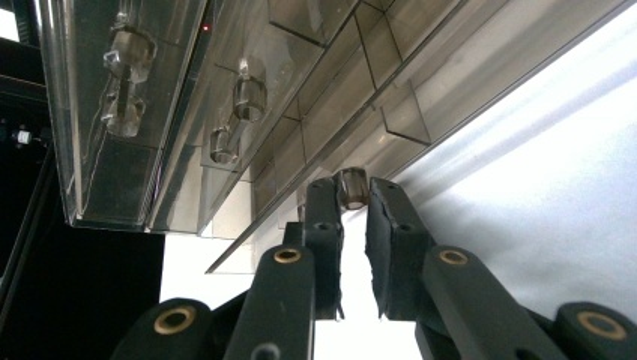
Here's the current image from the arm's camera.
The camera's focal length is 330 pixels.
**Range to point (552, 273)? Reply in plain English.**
Somewhere near 6.9 centimeters.

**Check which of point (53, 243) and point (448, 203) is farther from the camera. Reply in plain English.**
My answer is point (53, 243).

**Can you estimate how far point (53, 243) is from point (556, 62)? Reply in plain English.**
Approximately 91.0 centimeters.

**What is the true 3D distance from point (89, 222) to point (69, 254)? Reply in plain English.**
About 70.2 centimeters apart.

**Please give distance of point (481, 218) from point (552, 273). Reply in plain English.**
Looks like 2.0 centimeters.

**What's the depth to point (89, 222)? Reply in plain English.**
About 16.8 centimeters.

